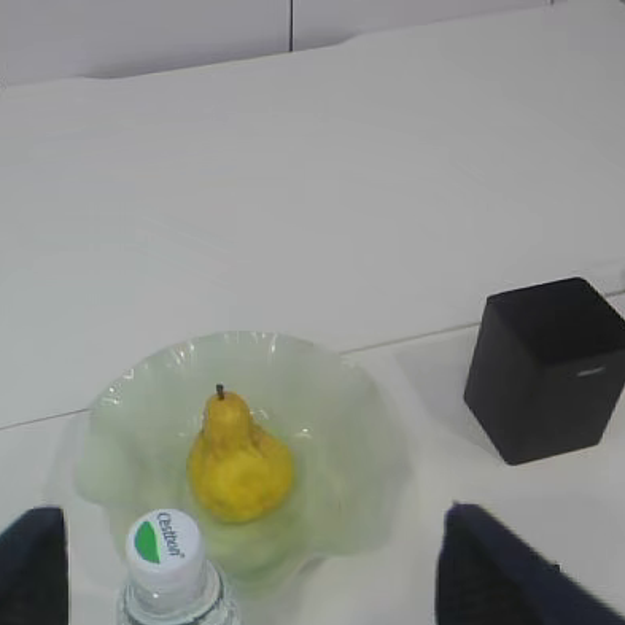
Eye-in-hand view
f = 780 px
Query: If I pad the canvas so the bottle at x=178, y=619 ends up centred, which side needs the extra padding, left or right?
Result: left
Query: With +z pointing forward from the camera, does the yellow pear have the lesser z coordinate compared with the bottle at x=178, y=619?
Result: no
